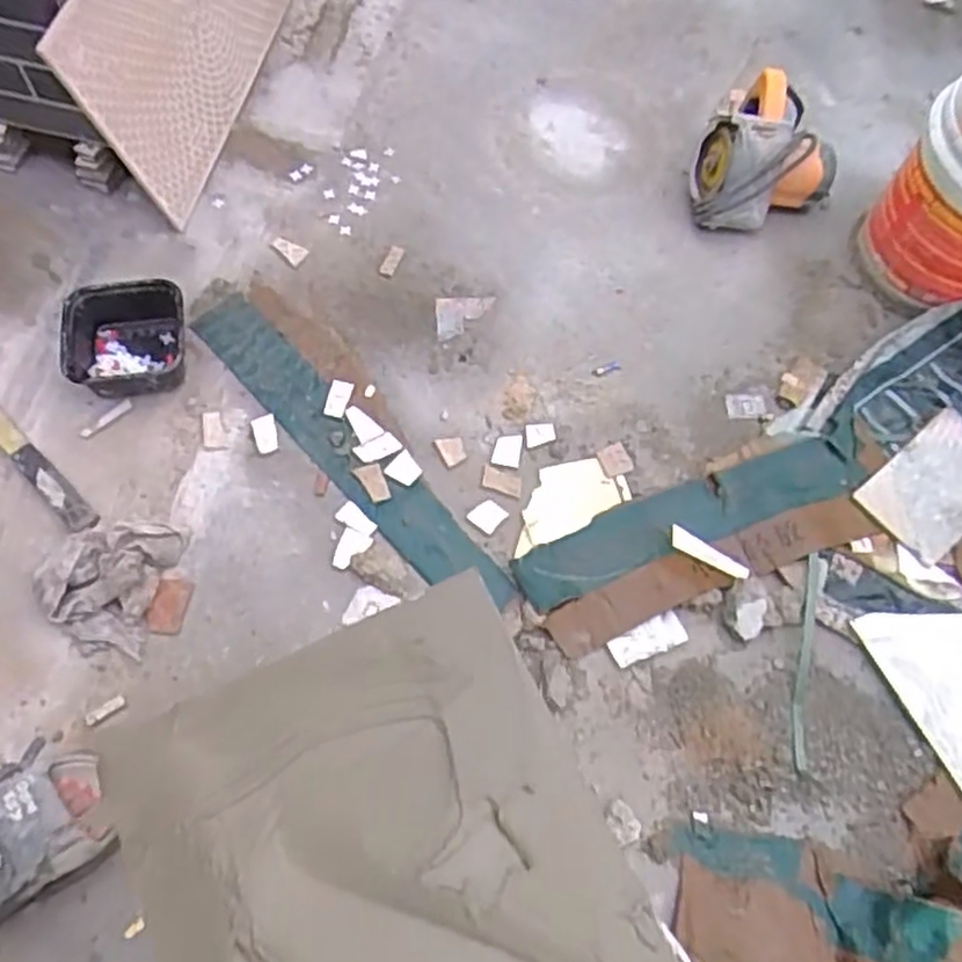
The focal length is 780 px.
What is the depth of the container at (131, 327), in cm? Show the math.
Edges: (59, 338), (184, 338)
Real span ≈ 17.5 cm
Span in pixels = 184 − 59 = 125 px
Distance = focal length × real span / span in pixels = 780 × 17.5 / 125 = 109.2 cm
